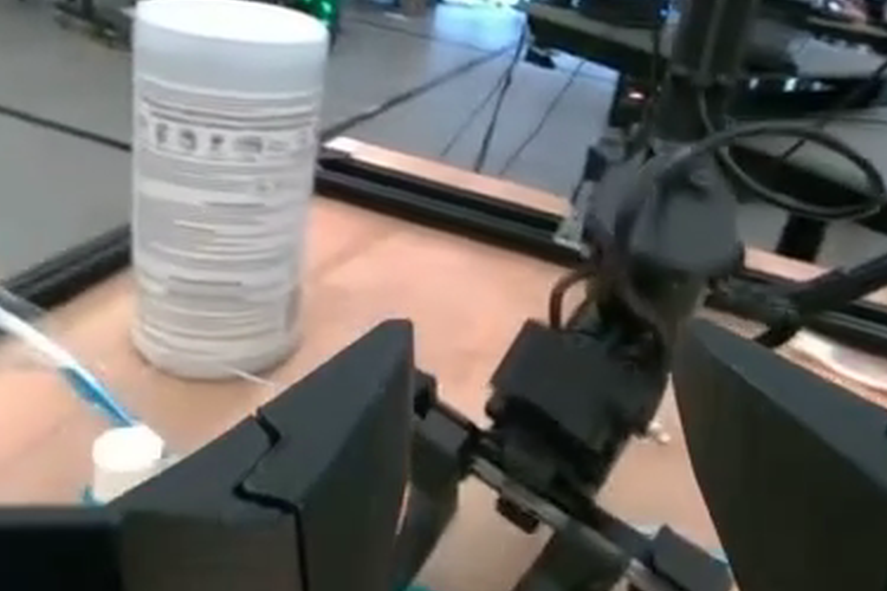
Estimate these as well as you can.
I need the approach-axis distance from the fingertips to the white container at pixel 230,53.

~297 millimetres

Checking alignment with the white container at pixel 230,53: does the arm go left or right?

left

